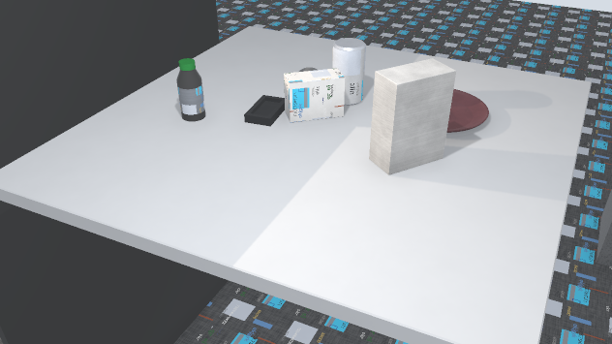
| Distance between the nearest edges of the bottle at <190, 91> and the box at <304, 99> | 0.159 m |
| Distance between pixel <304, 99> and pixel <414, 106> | 0.263 m |
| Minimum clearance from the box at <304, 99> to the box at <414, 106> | 0.163 m |
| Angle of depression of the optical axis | 32 deg |
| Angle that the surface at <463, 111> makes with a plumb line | 90 deg |
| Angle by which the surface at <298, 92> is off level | 90 deg |
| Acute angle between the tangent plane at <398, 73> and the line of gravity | 90 deg |
